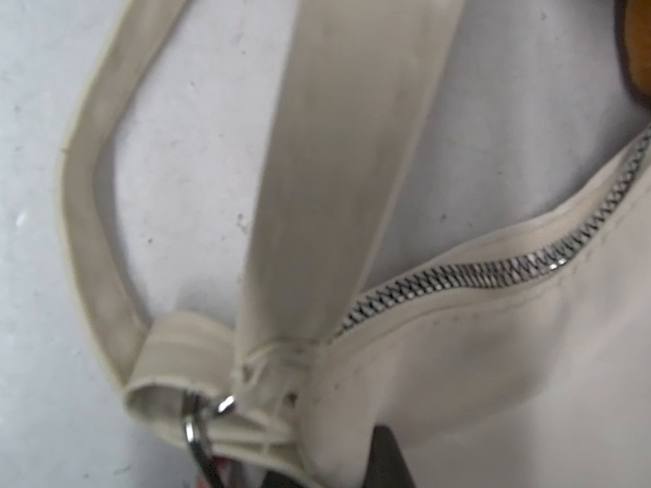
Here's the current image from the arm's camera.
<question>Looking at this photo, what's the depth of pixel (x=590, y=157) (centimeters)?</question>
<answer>About 12.1 centimeters.</answer>
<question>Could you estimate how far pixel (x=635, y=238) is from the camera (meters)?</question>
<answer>Depth: 0.117 meters.</answer>
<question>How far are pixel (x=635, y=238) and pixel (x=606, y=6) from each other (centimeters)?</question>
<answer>Roughly 5.9 centimeters in a straight line.</answer>
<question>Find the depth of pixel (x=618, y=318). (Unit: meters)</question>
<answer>Somewhere near 0.122 meters.</answer>
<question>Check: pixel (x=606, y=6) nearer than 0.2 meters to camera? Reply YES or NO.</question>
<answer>YES</answer>
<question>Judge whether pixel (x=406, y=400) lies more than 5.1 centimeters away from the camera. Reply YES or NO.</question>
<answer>YES</answer>
